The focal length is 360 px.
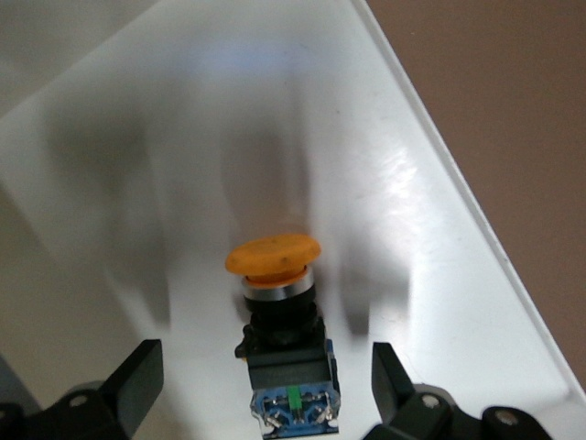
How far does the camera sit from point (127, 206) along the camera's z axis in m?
0.168

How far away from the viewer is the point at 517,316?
6.39 inches

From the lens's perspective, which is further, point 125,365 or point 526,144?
point 526,144

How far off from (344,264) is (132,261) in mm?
103

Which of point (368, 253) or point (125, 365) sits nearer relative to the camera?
point (125, 365)

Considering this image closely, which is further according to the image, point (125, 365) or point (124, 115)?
point (124, 115)

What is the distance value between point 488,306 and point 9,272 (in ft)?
0.776

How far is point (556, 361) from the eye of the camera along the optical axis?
0.163m

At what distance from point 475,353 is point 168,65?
19.4 cm

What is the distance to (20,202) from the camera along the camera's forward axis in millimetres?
172

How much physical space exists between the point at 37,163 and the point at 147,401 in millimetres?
123

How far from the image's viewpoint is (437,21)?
15.3cm

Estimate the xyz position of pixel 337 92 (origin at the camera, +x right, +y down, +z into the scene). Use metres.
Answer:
(0.018, -0.056, 0.153)

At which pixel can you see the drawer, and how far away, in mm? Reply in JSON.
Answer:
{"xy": [412, 229], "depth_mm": 160}

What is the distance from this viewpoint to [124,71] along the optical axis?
158 mm

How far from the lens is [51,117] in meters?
0.164

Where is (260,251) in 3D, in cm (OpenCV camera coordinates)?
(-1.4, 1.2, 14.1)

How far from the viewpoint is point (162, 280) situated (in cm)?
17.3
